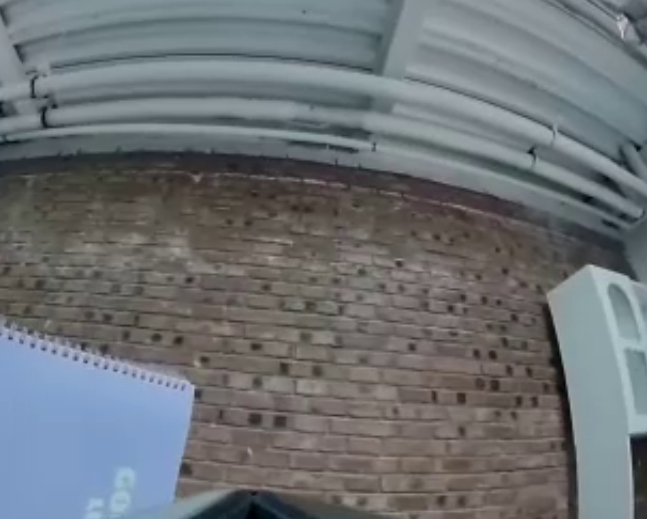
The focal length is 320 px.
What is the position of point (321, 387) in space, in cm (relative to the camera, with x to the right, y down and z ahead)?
(0.3, 40.9, 98.8)

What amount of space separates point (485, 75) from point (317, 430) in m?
1.842

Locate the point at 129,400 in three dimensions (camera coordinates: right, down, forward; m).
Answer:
(-0.148, 0.105, 0.202)

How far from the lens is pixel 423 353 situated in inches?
45.04

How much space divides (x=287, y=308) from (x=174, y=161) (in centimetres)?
93.1

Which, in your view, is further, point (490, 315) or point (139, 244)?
point (490, 315)

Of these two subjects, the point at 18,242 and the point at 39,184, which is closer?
the point at 18,242

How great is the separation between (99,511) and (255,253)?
110.2 centimetres

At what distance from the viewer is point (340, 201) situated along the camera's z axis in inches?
58.46

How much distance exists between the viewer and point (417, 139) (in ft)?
4.955

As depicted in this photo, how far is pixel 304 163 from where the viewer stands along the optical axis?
5.226 feet

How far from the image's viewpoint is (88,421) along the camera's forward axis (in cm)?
17.2

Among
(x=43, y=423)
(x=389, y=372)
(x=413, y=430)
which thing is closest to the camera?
(x=43, y=423)

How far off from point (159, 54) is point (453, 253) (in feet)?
5.575

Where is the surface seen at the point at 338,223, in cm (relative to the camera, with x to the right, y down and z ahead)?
(6.4, -15.4, 140.5)

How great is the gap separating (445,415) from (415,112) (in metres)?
1.300

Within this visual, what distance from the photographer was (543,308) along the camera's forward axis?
1.428 metres

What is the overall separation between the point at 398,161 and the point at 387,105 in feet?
1.102

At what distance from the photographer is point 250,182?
1.444m

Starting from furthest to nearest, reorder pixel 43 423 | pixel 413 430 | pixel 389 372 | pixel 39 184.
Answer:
pixel 39 184
pixel 389 372
pixel 413 430
pixel 43 423

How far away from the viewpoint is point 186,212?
4.188ft

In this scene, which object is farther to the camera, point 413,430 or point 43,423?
point 413,430

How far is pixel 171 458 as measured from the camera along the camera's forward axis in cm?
21.2
